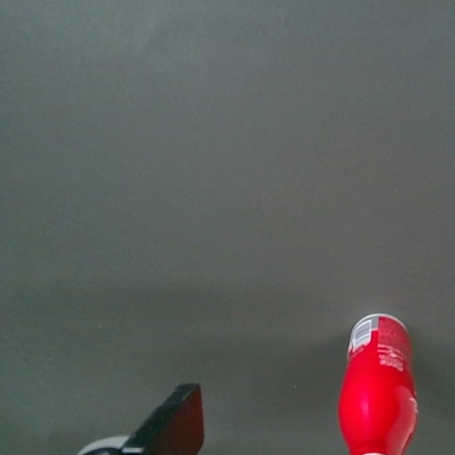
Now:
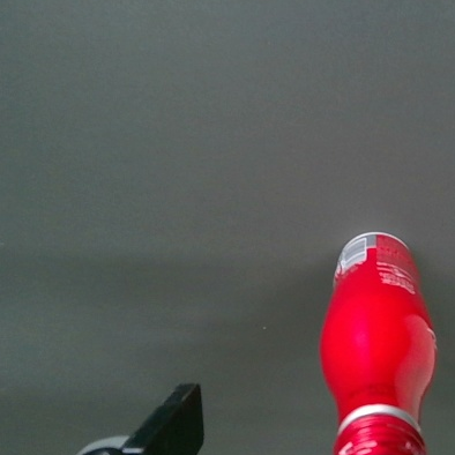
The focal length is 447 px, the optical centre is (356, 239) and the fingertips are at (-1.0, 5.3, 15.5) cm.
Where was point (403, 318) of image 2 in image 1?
[394, 388]
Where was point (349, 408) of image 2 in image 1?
[357, 454]
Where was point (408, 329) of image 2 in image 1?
[397, 398]
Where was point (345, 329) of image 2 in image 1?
[355, 397]
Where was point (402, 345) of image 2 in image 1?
[391, 411]
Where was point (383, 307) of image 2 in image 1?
[380, 383]
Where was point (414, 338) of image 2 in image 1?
[400, 405]
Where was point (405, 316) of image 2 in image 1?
[395, 387]
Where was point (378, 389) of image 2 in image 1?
[374, 443]
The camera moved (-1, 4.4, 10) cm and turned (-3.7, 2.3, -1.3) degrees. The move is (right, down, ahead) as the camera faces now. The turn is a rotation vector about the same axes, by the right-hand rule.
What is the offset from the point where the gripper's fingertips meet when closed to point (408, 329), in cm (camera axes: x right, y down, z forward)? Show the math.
In image 1: (397, 398)
Lens distortion: small
With the camera's turn undone = (397, 398) rotated by (3.7, -2.3, 1.3) degrees = (375, 366)
Shift in y = 366 − 329 = 37 px
Pixels from centre = 366 − 239 = 127 px
Depth = (focal length × move down − pixels from centre × move ahead) ÷ shift = (447 × 4.4 − 127 × 10) ÷ 37 = (1966.8 − 1270) ÷ 37 = 696.8 ÷ 37 = 18.8 cm
Right of the camera = (x − centre x) × depth ÷ focal length = (408 − 356) × 18.8 ÷ 447 = 2.2 cm
Down from the camera = (y − centre y) × depth ÷ focal length = (329 − 239) × 18.8 ÷ 447 = 3.8 cm
From the fingertips = (right, down, depth) − fingertips = (2.2, 3.8, 18.8) − (-1.0, 5.3, 15.5) = (3.2, -1.5, 3.3) cm
Between the fingers? no
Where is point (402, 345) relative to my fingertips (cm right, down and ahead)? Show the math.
In image 1: (391, 411)
Lens distortion: small
With the camera's turn undone = (391, 411) rotated by (3.7, -2.3, 1.3) degrees = (369, 379)
Shift in y = 379 − 345 = 34 px
Pixels from centre = 379 − 239 = 140 px
Depth = (focal length × move down − pixels from centre × move ahead) ÷ shift = (447 × 4.4 − 140 × 10) ÷ 34 = (1966.8 − 1400) ÷ 34 = 566.8 ÷ 34 = 16.7 cm
Right of the camera = (x − centre x) × depth ÷ focal length = (402 − 356) × 16.7 ÷ 447 = 1.7 cm
Down from the camera = (y − centre y) × depth ÷ focal length = (345 − 239) × 16.7 ÷ 447 = 4.0 cm
From the fingertips = (right, down, depth) − fingertips = (1.7, 4.0, 16.7) − (-1.0, 5.3, 15.5) = (2.7, -1.3, 1.2) cm
Between the fingers? maybe
